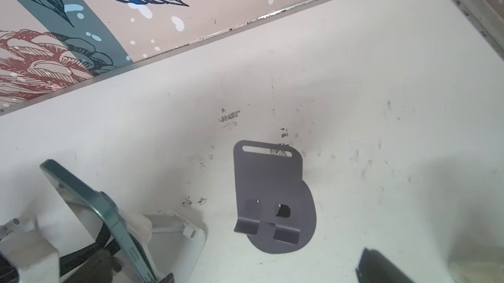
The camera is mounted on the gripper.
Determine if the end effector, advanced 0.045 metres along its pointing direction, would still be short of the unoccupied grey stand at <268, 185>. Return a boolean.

true

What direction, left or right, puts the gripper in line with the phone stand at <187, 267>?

Should be left.

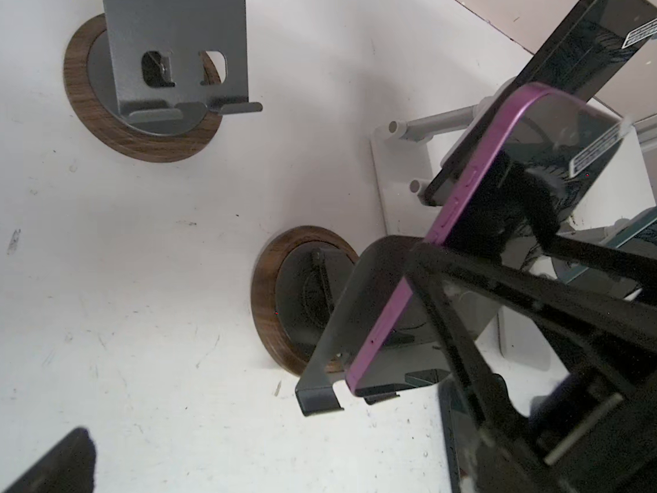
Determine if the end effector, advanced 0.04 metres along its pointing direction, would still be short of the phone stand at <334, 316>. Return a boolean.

true

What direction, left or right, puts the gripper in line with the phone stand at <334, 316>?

Should be right.

